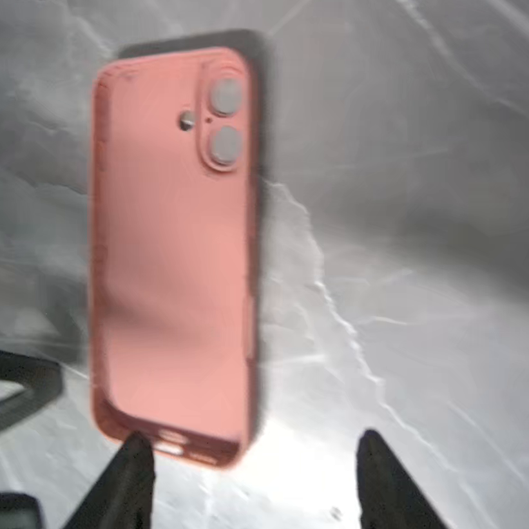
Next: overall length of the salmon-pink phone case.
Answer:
Approximately 15.4 cm.
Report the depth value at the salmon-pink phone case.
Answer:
Approximately 17.9 cm.
